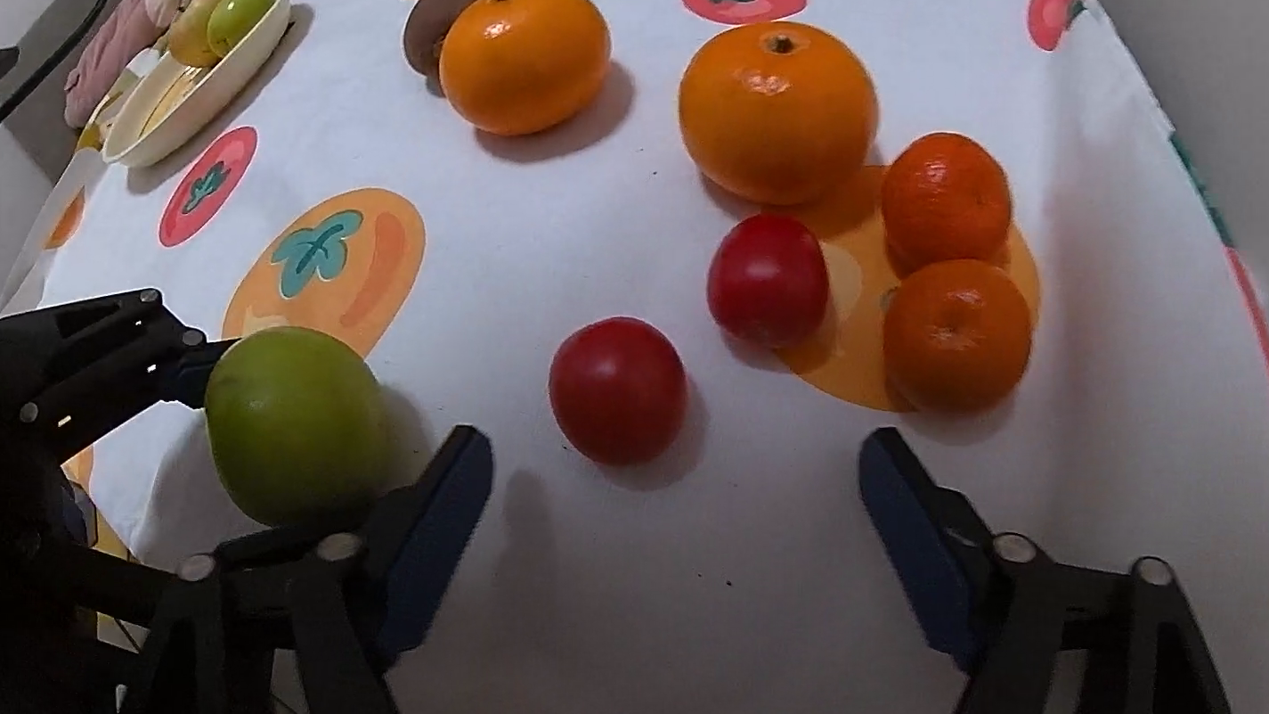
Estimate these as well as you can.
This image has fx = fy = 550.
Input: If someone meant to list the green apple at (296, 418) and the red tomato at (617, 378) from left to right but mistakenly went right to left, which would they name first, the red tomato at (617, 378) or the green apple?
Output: the red tomato
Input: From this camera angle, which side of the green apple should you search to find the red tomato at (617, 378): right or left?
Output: right
